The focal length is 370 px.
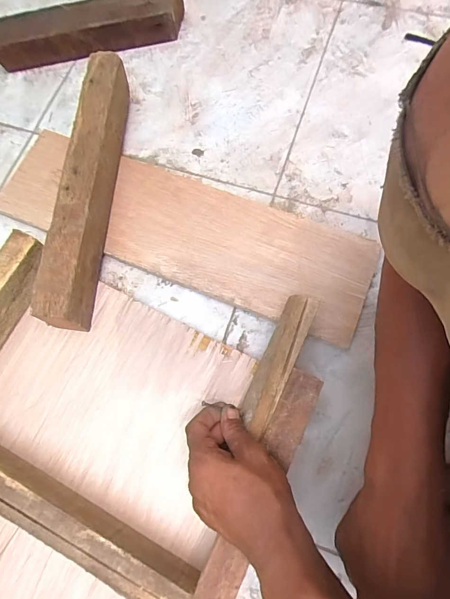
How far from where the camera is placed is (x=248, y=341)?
46.5cm

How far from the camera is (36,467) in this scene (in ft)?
1.364

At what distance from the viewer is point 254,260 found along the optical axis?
0.483m

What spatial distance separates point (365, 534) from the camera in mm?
297

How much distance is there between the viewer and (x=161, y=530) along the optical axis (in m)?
0.394

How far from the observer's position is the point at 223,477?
301 mm

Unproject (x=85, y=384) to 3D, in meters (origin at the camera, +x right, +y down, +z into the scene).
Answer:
(-0.168, 0.103, 0.445)

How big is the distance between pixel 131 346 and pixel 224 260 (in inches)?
6.37

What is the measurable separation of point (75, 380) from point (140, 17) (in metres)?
0.536

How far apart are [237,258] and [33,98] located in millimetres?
416

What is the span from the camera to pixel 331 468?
41.5 centimetres

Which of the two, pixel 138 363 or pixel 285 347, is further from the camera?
pixel 138 363

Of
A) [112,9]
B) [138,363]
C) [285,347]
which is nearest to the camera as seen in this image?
[285,347]

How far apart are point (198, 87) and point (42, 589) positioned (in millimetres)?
678

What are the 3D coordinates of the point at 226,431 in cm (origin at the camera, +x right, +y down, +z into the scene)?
(0.1, 12.9, 35.9)

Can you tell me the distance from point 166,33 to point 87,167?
0.995 feet

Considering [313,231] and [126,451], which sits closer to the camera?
[126,451]

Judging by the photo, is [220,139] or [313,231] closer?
[313,231]

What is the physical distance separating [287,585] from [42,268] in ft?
1.239

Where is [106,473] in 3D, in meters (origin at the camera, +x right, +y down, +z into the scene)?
(-0.133, 0.197, 0.416)

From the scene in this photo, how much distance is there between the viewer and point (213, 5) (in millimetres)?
618

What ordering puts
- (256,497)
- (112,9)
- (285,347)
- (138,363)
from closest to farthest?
1. (256,497)
2. (285,347)
3. (138,363)
4. (112,9)

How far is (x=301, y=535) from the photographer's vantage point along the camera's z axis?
26.8 cm
